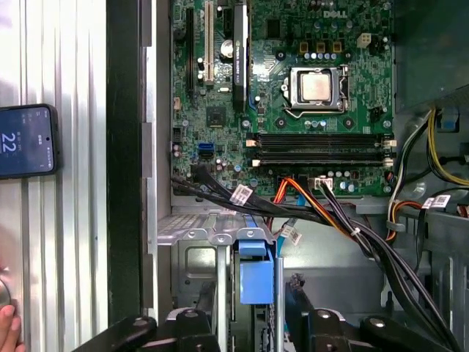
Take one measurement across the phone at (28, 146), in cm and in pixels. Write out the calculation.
Real size ≈ 8.0 cm
Edges: (25, 104), (31, 176)
Size in the image = √((31 - 25)² + (176 - 104)²) = 72 px
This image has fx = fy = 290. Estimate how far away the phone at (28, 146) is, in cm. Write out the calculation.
Depth = focal length × real size / size in the image = 290 × 8.0 / 72 = 32.2 cm
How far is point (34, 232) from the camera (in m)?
0.334
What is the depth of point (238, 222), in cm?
23.3
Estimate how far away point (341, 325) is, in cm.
10.6
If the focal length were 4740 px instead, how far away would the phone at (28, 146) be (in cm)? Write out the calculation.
Depth = focal length × real size / size in the image = 4740 × 8.0 / 72 = 526.7 cm
